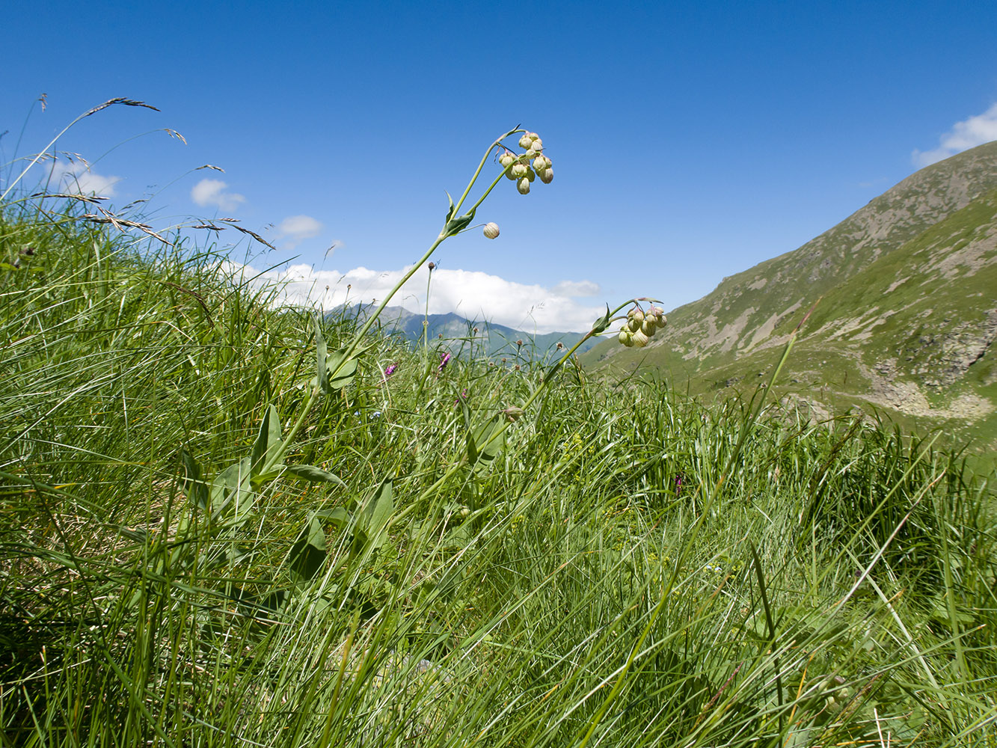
Along its longest axis, how long is the green leaf at (x=320, y=358)? Measure in cm.
=> 4.8
Tell me which of the broad green leaf at (x=299, y=474) and the flower cluster at (x=527, y=164) is more distant from the lens.
=> flower cluster
The flower cluster at (x=527, y=164): how wide? Measure in cm.
=> 4.2
